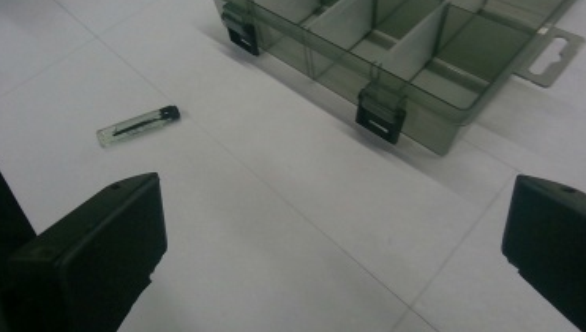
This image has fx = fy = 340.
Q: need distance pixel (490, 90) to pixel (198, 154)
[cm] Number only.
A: 16.0
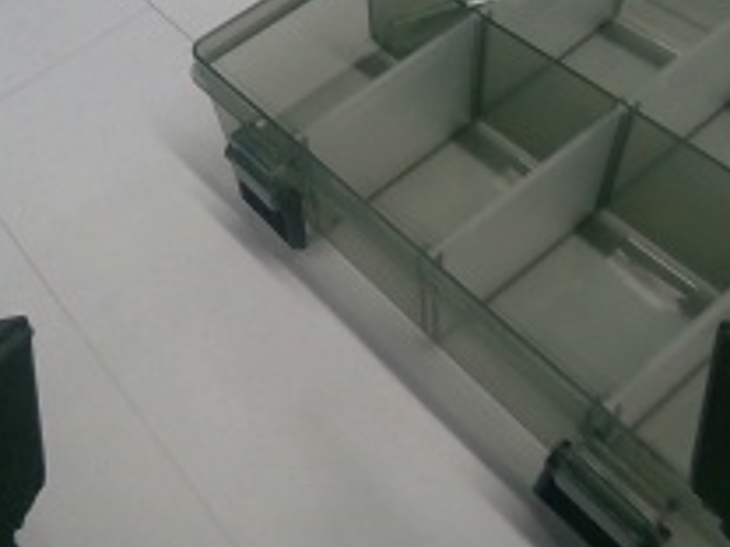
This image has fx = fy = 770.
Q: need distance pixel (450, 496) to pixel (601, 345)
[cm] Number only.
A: 5.6
